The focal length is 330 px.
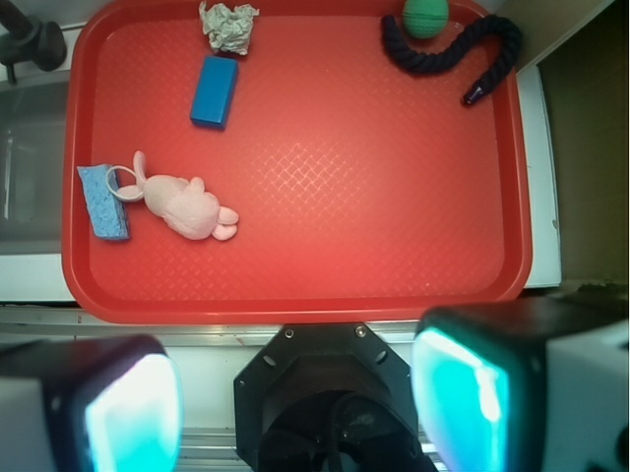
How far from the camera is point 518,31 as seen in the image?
0.28 meters

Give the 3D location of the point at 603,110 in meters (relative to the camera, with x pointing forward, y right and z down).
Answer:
(0.237, 0.251, -0.107)

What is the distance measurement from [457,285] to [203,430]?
0.25m

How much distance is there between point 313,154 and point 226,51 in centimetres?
12.5

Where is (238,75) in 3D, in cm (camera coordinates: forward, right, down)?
(28.7, -5.4, -14.9)

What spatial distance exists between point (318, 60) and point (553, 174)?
249 millimetres

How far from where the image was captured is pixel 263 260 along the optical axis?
0.911 ft

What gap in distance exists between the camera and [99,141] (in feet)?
0.92

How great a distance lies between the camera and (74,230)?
10.38 inches

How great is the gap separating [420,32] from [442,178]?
5.20 inches

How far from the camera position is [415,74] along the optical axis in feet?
0.96

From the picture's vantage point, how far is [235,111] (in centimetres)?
28.5

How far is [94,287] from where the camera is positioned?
0.883 feet

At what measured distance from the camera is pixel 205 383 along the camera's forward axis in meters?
0.27

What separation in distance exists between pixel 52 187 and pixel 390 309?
0.32 metres

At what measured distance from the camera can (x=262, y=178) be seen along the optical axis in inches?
11.11

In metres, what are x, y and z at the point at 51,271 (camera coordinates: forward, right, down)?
(0.274, -0.219, 0.028)

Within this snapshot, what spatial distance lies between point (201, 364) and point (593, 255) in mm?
350
